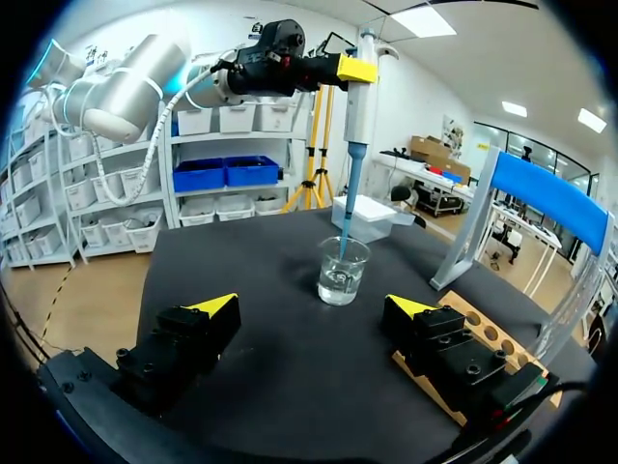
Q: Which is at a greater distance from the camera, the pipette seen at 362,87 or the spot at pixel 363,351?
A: The spot at pixel 363,351
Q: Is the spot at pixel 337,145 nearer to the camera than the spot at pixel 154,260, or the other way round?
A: The spot at pixel 154,260
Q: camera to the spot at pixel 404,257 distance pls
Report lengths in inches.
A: Around 15.9 in
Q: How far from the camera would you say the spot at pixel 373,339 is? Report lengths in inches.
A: Around 8.8 in
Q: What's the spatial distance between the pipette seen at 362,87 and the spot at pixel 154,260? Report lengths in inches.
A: Around 17.1 in
